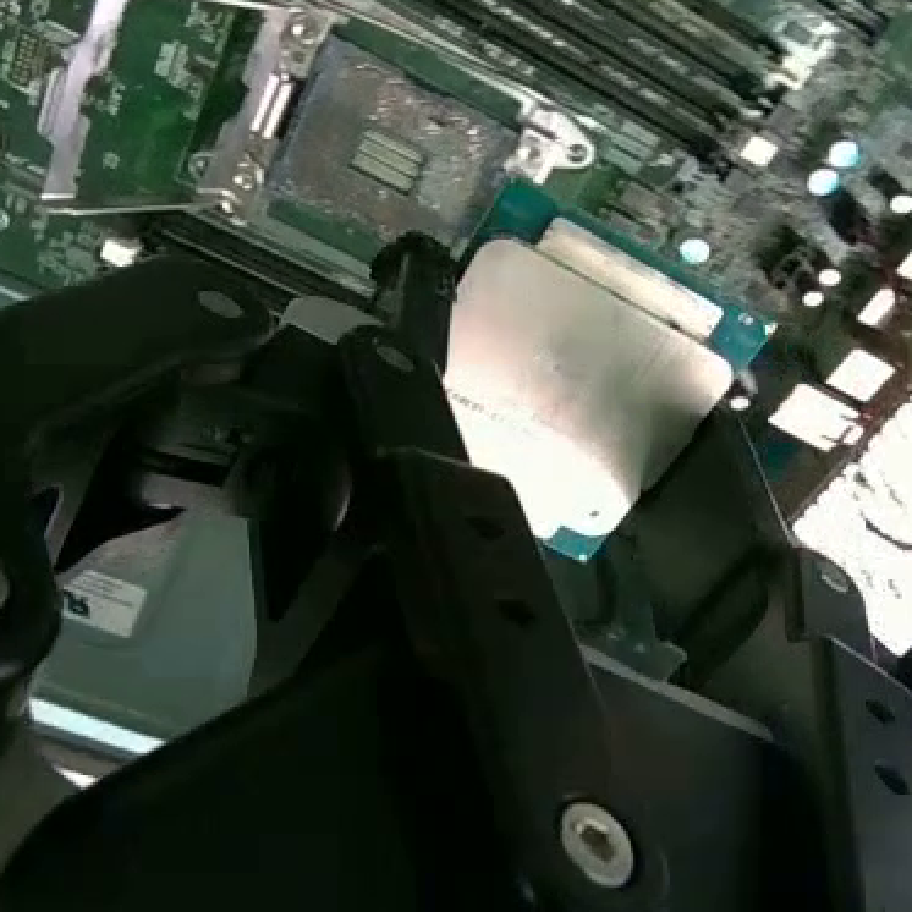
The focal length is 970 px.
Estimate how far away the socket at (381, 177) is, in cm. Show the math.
Physical size ≈ 5.4 cm
Opposite edges: (349, 243), (427, 85)
Size in pixels = √((427 − 349)² + (243 − 85)²) = 176 px
Depth = focal length × physical size ÷ size in pixels = 970 × 5.4 ÷ 176 = 29.8 cm
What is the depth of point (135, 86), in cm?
27.4
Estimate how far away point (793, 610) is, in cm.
11.4
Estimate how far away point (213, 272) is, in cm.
11.2
